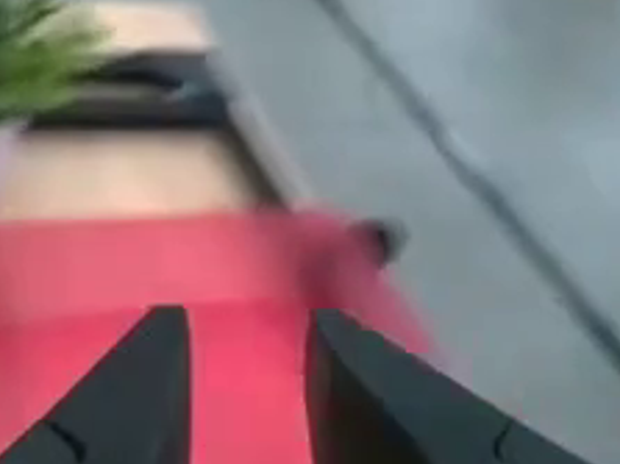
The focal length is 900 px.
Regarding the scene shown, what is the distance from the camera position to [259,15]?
271.8 cm

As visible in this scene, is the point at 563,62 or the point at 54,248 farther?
the point at 563,62

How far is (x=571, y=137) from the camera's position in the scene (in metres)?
2.84

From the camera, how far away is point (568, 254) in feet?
7.77

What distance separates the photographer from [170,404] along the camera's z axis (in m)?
0.08

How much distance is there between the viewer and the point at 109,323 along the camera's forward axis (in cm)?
50.6

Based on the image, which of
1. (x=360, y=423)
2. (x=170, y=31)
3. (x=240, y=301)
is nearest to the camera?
(x=360, y=423)

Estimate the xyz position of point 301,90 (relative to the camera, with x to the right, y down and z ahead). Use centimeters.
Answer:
(-3.1, -38.9, 248.5)

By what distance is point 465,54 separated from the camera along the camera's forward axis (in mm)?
3020

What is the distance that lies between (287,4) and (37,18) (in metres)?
2.45

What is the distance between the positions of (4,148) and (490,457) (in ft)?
1.61

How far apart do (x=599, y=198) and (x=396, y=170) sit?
0.63 metres

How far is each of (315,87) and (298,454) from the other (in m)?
2.10

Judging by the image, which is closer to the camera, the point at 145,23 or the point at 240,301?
the point at 240,301

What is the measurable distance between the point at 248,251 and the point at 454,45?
8.587 ft

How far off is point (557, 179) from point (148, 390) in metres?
2.64

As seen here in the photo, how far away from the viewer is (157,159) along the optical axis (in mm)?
629

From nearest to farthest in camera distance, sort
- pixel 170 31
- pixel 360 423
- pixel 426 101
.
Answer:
pixel 360 423 → pixel 170 31 → pixel 426 101

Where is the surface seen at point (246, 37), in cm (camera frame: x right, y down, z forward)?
(-19.2, -56.6, 260.2)

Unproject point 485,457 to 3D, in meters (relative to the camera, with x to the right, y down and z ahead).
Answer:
(0.013, 0.017, 0.072)

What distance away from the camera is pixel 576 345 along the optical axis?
2105mm

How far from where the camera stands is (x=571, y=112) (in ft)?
9.75
